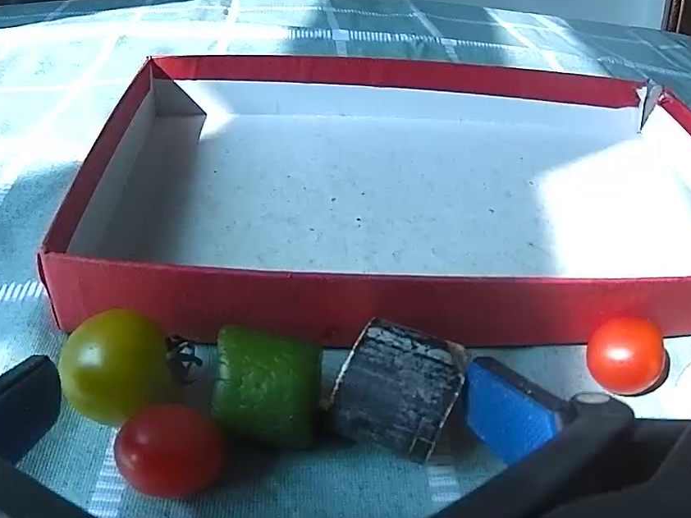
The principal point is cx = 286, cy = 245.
What is the position of the green chunk in millimeters, measured from the camera along the axes x right, y down, z forward? -> (1, 43, 153)
